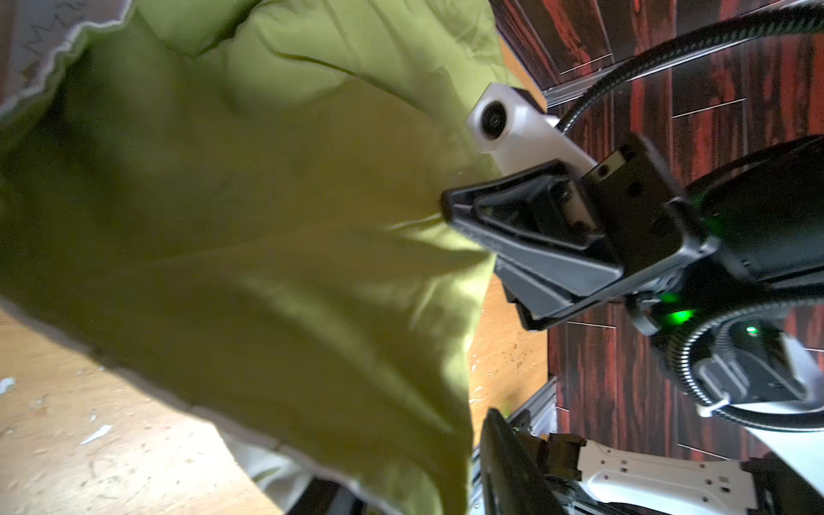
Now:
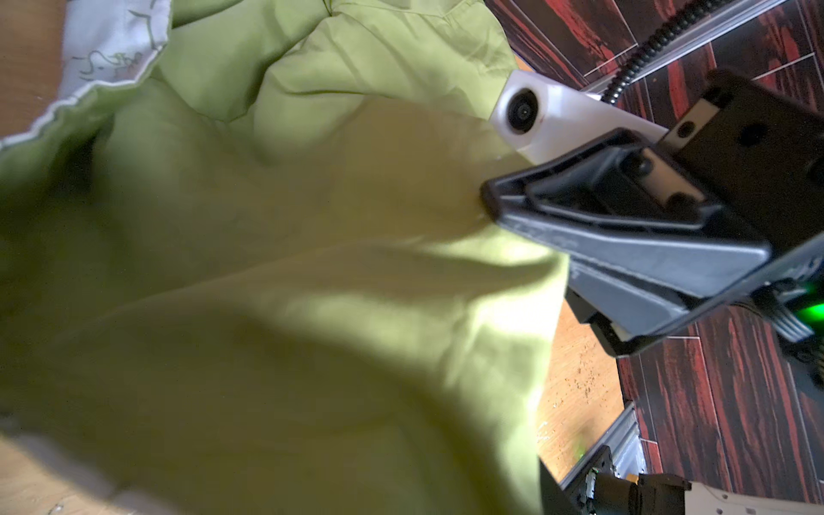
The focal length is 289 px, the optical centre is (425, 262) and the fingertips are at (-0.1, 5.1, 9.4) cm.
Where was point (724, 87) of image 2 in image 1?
[633, 146]
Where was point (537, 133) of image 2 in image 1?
[502, 142]
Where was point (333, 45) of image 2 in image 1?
[324, 3]
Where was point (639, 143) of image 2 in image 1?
[567, 176]
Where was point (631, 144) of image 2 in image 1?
[562, 175]
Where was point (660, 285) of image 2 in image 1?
[554, 284]
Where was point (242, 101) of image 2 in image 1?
[213, 35]
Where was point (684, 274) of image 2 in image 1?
[569, 279]
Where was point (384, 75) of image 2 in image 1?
[371, 41]
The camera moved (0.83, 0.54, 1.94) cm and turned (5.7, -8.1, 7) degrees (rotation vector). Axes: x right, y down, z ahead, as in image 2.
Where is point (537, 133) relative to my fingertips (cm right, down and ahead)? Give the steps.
In image 1: (502, 142)
Lens distortion: small
With the camera's turn undone = (502, 142) rotated by (-5.7, 8.1, -7) degrees = (530, 159)
Disparity in y = 159 - 133 = 26 px
Pixels from centre = 159 - 262 = -103 px
Depth = (focal length × move down - pixels from centre × move ahead) / disparity = (289 × 0.54 - (-103) × 1.94) / 26 = (156.06 - (-199.82)) / 26 = 355.88 / 26 = 13.7 cm
Right of the camera ≈ 5.3 cm
Down from the camera ≈ -5.7 cm
From the fingertips = (right, down, depth) - fingertips = (5.3, -5.7, 13.7) - (-0.1, 5.1, 9.4) = (5.4, -10.8, 4.3) cm
Is that point where the fingertips would close? no
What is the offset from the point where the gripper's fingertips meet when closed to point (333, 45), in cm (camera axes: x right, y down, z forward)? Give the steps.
In image 1: (324, 3)
Lens distortion: small, but non-square pixels can throw off triangulation
Depth ≈ 22.4 cm
Right of the camera ≈ -7.1 cm
Down from the camera ≈ -15.8 cm
From the fingertips = (right, down, depth) - fingertips = (-7.1, -15.8, 22.4) - (-0.1, 5.1, 9.4) = (-7.0, -20.9, 13.0) cm
Is that point where the fingertips would close? no
